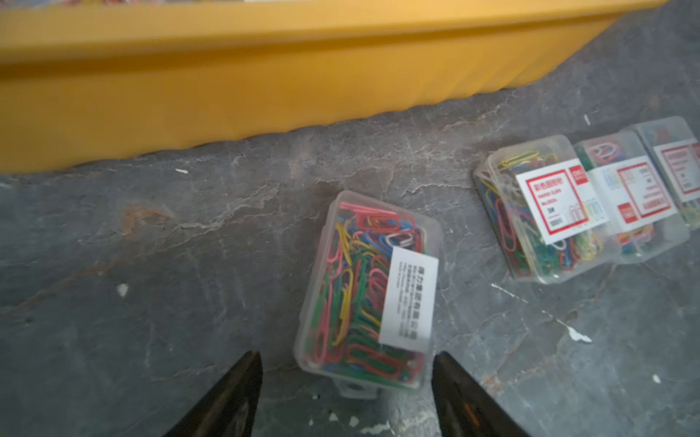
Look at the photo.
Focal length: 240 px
### how far away is the case located at <363, 291> from the camera in this shot
Answer in centimetres.
9.7 centimetres

### how far away is point <483, 144> from the camera in this shot
Answer in centimetres.
15.9 centimetres

### how far away is point <602, 208> from the camera in this shot
Answer in centimetres.
13.2 centimetres

### how far away is point <390, 187> from the camera in this shot
Answer in centimetres.
13.7 centimetres

### how far away is point <578, 77> from the camera in this shot
Answer in centimetres.
19.7 centimetres

### how far away is point <364, 247> from the camera in this shot
Answer in centimetres.
10.1 centimetres

